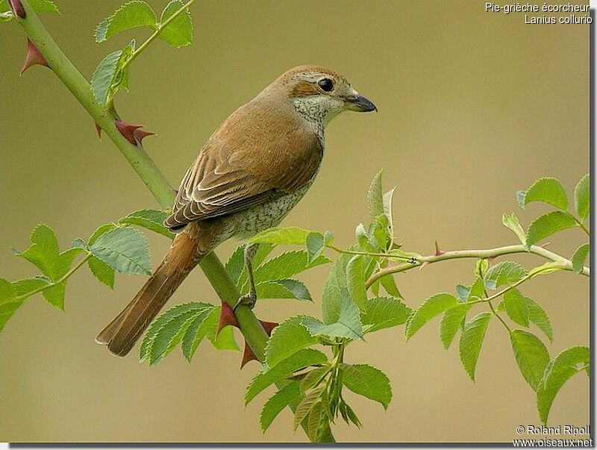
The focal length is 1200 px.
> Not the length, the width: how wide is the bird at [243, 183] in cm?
around 5.1 centimetres
